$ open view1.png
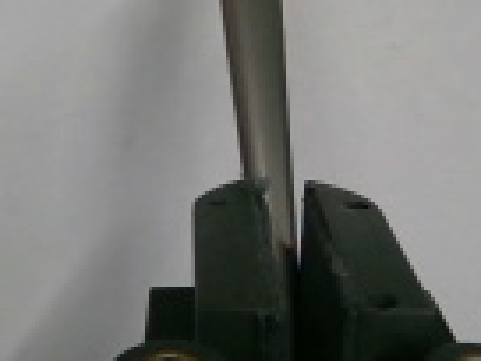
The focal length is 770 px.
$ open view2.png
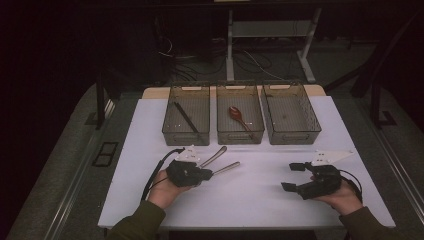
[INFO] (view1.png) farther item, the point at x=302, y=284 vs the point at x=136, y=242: The point at x=136, y=242
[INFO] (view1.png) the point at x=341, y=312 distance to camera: 80 mm
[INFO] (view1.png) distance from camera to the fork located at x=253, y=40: 128 mm
